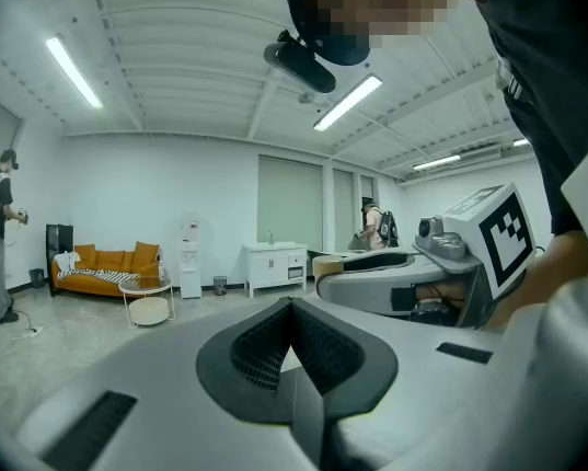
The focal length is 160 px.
Pixel (308,107) is more remote from the camera than the small round table located at (147,301) by 71 centimetres.
Pixel (342,220) is more remote from the camera than pixel (169,107) by 252 centimetres.
The difference in camera distance, pixel (301,256) minus pixel (233,90), is 132 centimetres.
The distance separating pixel (233,90) and the small round table located at (147,301) is roughly 314 centimetres.
The actual distance between pixel (266,208) and pixel (342,220) is close to 214 centimetres.
